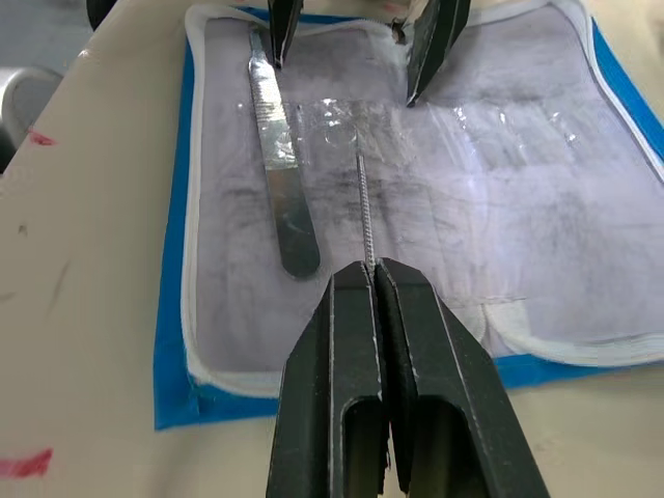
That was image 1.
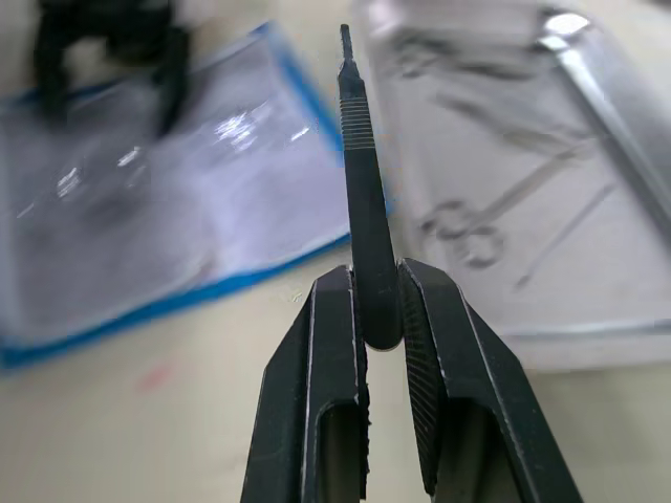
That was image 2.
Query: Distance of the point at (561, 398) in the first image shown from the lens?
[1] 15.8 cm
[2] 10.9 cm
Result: 2
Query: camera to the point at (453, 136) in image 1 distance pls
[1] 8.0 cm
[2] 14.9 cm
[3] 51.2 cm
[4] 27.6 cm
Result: 2
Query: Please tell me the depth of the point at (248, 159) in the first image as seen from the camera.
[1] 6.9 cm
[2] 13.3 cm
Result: 2
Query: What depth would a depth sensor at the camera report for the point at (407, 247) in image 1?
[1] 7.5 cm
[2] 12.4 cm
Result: 2
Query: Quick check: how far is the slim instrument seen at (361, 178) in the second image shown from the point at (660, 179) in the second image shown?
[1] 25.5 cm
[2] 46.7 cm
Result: 1
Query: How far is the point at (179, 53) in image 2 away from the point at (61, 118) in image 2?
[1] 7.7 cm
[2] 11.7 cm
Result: 1
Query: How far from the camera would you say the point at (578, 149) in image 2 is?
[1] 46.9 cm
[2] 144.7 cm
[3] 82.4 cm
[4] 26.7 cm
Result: 4
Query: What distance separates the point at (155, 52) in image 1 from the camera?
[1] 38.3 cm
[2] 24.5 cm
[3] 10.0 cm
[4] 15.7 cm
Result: 4
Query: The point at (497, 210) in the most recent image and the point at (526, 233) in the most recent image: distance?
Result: 2.1 cm
